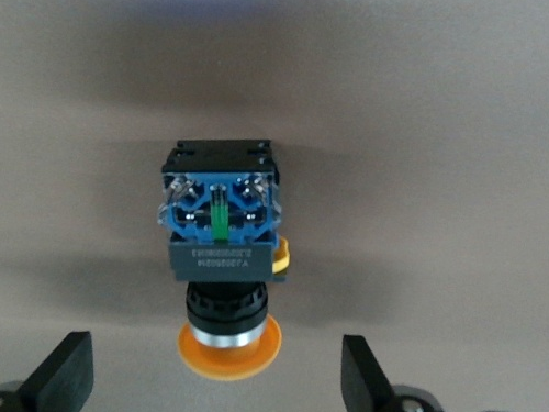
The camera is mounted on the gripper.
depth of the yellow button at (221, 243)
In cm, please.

13.0

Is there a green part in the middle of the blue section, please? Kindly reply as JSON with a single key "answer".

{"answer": "yes"}

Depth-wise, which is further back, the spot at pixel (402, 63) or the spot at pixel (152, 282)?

spot at pixel (152, 282)

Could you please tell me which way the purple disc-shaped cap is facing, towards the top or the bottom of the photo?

The disc-shaped cap is actually orange rather than purple, and it is towards the bottom of the photo.

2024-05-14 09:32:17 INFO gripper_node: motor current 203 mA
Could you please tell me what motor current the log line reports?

The log line reports a motor current of 203 mA.

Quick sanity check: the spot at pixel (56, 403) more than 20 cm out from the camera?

no

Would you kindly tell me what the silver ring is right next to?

The round orange cap

